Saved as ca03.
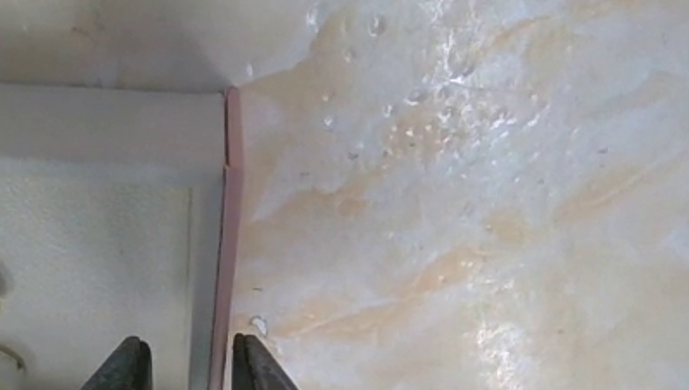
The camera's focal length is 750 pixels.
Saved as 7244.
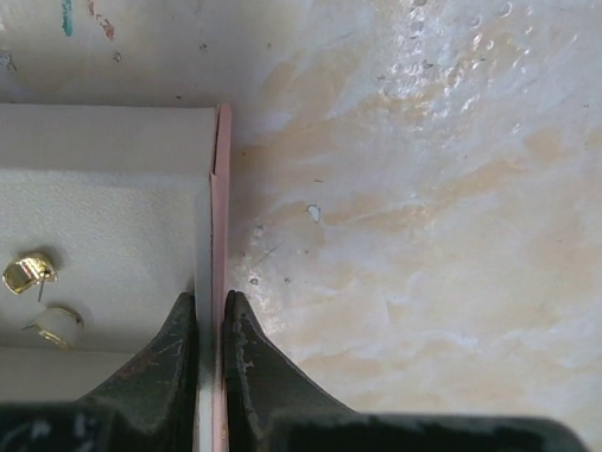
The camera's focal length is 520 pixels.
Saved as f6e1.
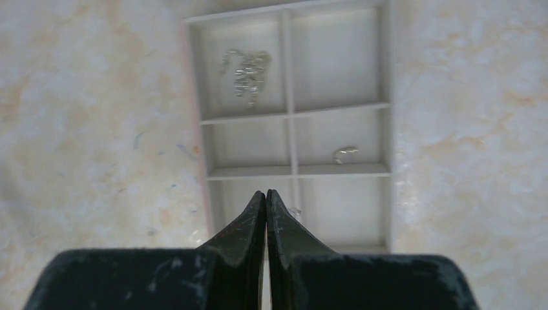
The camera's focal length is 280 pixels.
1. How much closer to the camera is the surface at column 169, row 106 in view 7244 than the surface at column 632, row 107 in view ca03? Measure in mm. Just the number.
36
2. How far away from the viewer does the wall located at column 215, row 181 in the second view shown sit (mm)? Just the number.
98
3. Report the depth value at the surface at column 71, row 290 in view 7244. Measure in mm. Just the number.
145
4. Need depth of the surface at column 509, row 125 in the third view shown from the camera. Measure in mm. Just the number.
232
